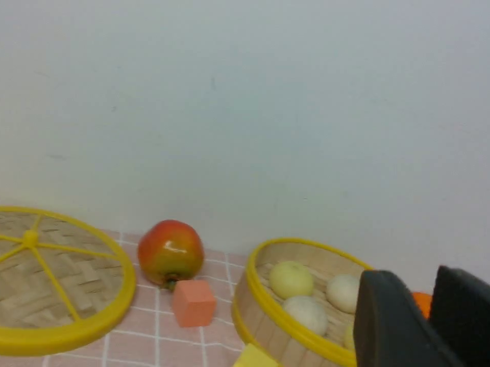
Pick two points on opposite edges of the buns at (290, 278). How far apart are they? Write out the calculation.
Real span ≈ 5.3 cm
Edges: (269, 282), (312, 275)
Apparent span = √((312 - 269)² + (282 - 275)²) = 44 px
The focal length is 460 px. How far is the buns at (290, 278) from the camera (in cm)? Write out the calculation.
Distance from the camera = focal length × real span / apparent span = 460 × 5.3 / 44 = 55.4 cm
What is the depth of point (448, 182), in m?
0.671
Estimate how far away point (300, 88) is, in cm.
57.0
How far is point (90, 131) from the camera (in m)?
0.547
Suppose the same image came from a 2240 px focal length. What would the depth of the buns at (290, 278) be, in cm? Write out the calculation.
Distance from the camera = focal length × real span / apparent span = 2240 × 5.3 / 44 = 269.8 cm
